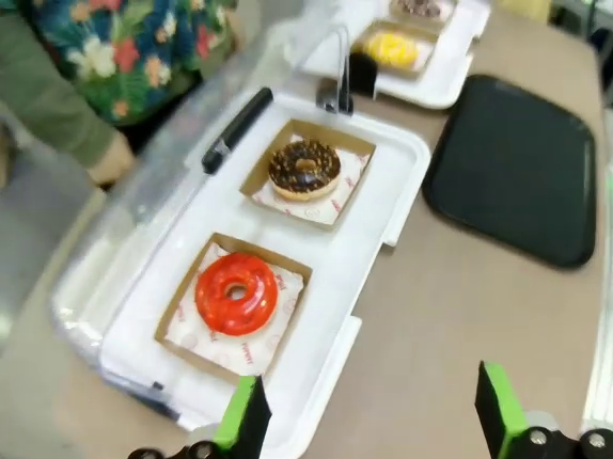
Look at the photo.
**Is the red-glazed donut at pixel <236, 317> too wide to fit in a gripper that opens to 1 in? Yes or no?**
yes

**Tell me whether the chocolate donut at pixel <304, 168> needs to go down or up in the image to reach the white paper at pixel <246, 354>.**
down

**For grasp planning: is the width of the chocolate donut at pixel <304, 168> less than 2 in? Yes or no?**
no

**Tell me the move, in the camera's own directions (left/right, up/down, forward/back), that brings the red-glazed donut at pixel <236, 317> to where the chocolate donut at pixel <304, 168> is. Use inches.**
right 2.4 in; up 7.0 in; forward 3.9 in

